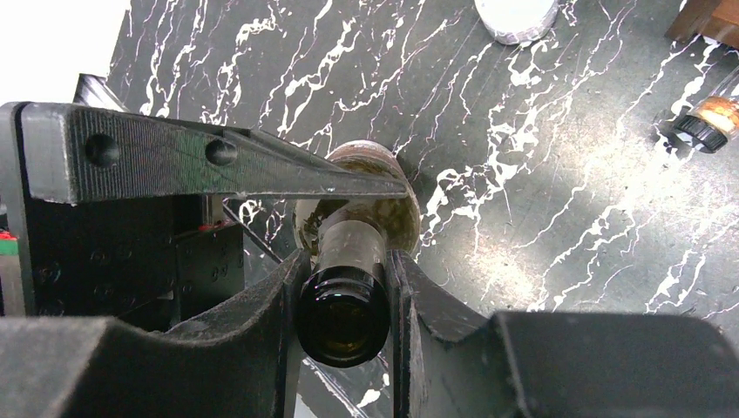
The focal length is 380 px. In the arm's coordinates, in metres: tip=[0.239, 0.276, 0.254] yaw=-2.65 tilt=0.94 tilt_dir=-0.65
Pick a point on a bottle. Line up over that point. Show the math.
Bottle: pixel (342, 305)
Where the gripper would land: (350, 257)
Error right in the picture ≈ 0.017 m, ignoring height (the point only appears left of the landing spot because of the viewpoint)
Error up in the picture ≈ -0.009 m
Picture right, in the arm's axes = (cos(yaw), sin(yaw)) = (cos(-2.65), sin(-2.65)) = (-0.882, -0.472)
Picture up, in the arm's axes = (-sin(yaw), cos(yaw)) = (0.472, -0.882)
Move = error right × picture right + error up × picture up = 0.017 × (-0.882, -0.472) + (-0.009) × (0.472, -0.882) = (-0.019, 0.000) m
Goal = tip + move = (0.239, 0.276) + (-0.019, 0.000) = (0.220, 0.276) m
Length of the move = √((-0.019)² + 0.000²) = 0.019 m
Already lined up (within 0.02 m)? 0.019 < 0.02, so yes
